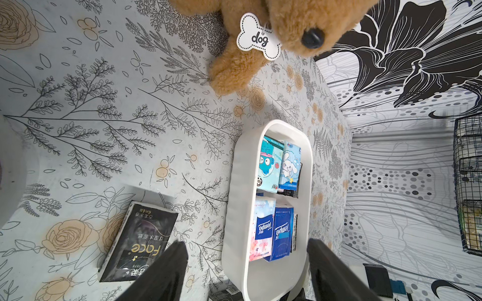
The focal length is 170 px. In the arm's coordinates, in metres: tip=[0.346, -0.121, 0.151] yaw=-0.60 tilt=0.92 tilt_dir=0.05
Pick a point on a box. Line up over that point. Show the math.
Box: pixel (235, 208)
Going straight down, the gripper lands at: (160, 205)
Error right in the picture ≈ 0.096 m
Error up in the picture ≈ -0.020 m
Picture right, in the arm's axes = (cos(yaw), sin(yaw)) = (cos(-0.60), sin(-0.60)) = (0.825, -0.565)
Picture up, in the arm's axes = (-sin(yaw), cos(yaw)) = (0.565, 0.825)
Move = error right × picture right + error up × picture up = 0.096 × (0.825, -0.565) + (-0.020) × (0.565, 0.825) = (0.068, -0.071) m
New position = tip + move = (0.346, -0.121) + (0.068, -0.071) = (0.414, -0.192) m
Distance to move = √(0.068² + (-0.071)²) = 0.098 m
Lined up to begin with (within 0.02 m)? 0.098 ≥ 0.02, so no
